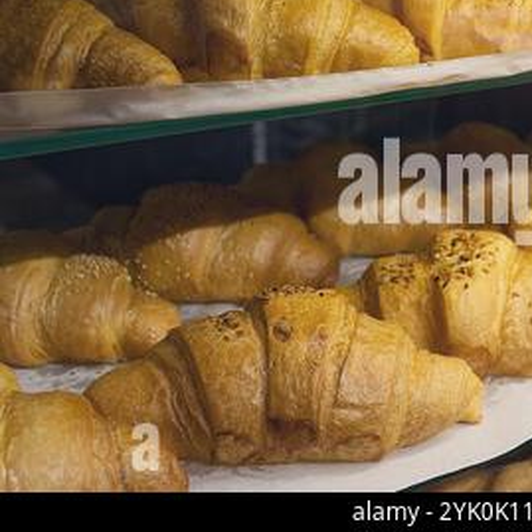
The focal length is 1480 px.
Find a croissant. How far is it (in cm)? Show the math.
Location: (289, 384)
Opposite edges: (88, 392), (479, 384)
Apparent size = √((479 − 88)² + (392 − 384)²) = 391 px
Actual size ≈ 14.0 cm
Depth = focal length × actual size ÷ apparent size = 1480 × 14.0 ÷ 391 = 53.0 cm
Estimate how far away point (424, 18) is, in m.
0.597
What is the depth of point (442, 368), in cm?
54.9
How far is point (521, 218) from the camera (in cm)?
67.4
